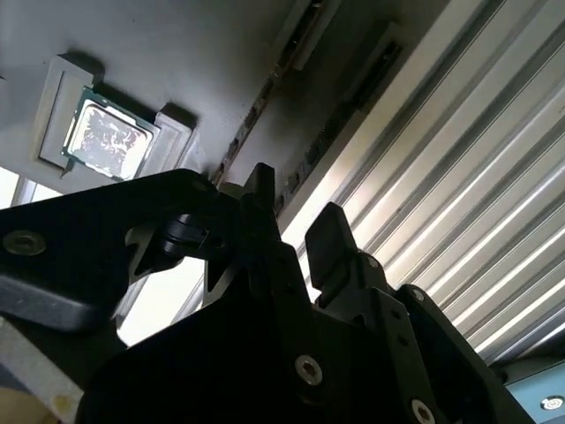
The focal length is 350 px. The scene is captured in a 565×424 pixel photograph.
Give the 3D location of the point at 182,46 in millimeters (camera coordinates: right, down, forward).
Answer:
(-45, -75, 158)

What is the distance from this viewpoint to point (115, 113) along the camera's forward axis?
0.529ft

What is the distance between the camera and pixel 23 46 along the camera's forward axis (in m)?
0.155

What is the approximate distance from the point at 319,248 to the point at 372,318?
0.052 m

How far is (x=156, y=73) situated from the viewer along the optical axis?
0.535 ft

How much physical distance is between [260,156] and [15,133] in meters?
0.123

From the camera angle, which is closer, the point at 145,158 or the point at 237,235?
the point at 237,235

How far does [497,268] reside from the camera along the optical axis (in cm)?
23.9

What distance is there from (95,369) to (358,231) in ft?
0.592

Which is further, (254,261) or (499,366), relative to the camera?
(499,366)

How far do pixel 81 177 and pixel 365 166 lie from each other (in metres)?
0.155

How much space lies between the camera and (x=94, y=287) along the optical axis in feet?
0.211

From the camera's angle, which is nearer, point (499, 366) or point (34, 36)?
point (34, 36)

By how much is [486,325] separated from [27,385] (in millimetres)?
295

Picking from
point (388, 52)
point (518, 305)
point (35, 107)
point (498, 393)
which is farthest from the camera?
point (518, 305)

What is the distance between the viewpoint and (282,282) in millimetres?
81

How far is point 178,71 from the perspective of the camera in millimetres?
163

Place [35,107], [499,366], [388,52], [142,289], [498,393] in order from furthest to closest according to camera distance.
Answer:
[499,366], [142,289], [35,107], [388,52], [498,393]

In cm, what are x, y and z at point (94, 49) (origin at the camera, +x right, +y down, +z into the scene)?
(-8.5, -7.3, 15.7)

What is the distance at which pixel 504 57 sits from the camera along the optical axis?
0.568ft

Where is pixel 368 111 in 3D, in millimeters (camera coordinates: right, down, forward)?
(45, -52, 183)

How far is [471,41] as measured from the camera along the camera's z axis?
16.9cm
